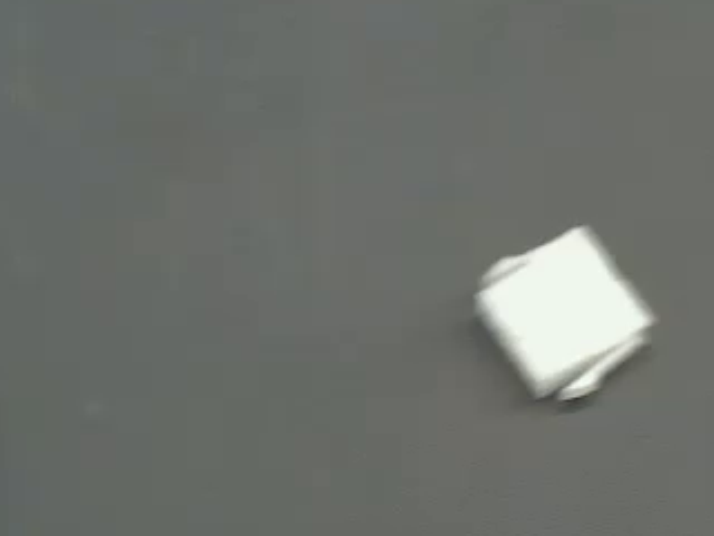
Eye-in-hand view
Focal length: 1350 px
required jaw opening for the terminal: 2.7 centimeters
